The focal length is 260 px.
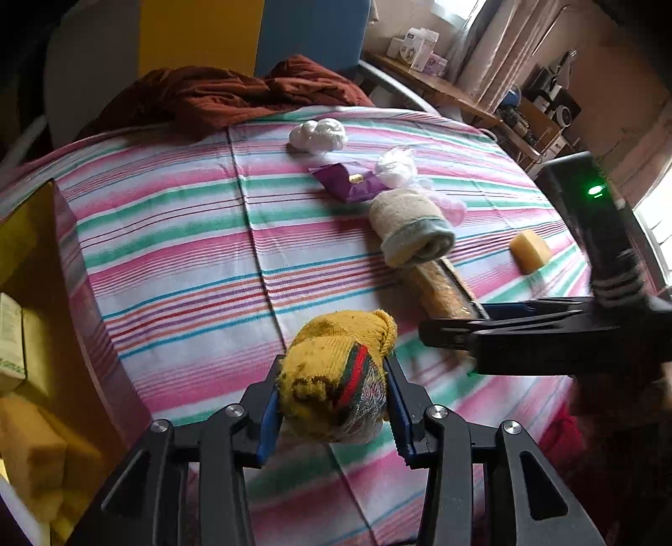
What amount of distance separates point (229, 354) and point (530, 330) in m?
0.16

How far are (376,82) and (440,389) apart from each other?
914 mm

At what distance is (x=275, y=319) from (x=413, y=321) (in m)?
0.10

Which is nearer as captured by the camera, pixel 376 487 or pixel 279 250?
pixel 376 487

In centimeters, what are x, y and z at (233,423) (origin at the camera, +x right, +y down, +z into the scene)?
(-3.1, 4.0, 6.8)

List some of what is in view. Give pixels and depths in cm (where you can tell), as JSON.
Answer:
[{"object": "striped sheet", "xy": [189, 252], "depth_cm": 16.5}, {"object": "brown blanket", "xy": [227, 93], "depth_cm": 22.4}, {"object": "open yellow box", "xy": [38, 252]}, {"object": "rolled yellow sock", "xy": [336, 361], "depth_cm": 8.8}]

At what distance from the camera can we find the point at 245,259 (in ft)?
0.58

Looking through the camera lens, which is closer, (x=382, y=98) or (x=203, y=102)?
(x=203, y=102)

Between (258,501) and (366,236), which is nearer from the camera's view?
(258,501)

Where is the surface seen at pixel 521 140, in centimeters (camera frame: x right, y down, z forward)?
(118.3, -97.5, 109.0)

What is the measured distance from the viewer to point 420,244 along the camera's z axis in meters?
0.18

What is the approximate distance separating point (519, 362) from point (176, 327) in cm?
19.0

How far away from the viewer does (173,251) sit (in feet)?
0.53

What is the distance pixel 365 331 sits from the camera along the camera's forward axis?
0.11 metres

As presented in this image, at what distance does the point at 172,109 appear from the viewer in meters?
0.20

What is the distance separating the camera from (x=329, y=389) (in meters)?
0.08

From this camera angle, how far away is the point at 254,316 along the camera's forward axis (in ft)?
0.52
